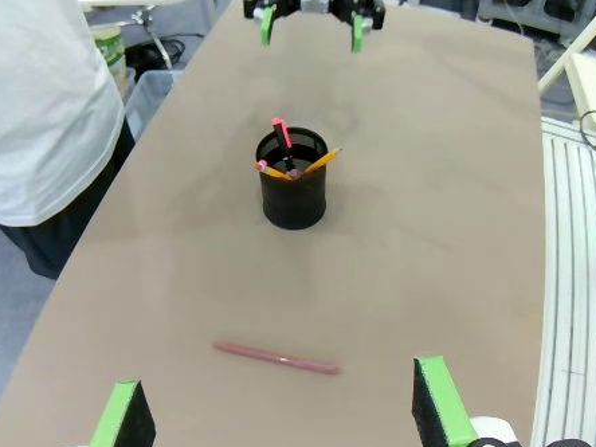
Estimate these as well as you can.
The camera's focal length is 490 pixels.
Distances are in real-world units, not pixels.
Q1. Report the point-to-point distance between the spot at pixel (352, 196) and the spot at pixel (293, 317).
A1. about 18.7 cm

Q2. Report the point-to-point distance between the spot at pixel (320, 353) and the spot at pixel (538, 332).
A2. about 26.7 cm

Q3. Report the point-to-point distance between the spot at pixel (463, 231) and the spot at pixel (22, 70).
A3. about 64.6 cm

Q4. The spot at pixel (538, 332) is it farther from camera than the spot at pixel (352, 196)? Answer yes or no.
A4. no

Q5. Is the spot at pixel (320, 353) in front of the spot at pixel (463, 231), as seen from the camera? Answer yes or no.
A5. yes

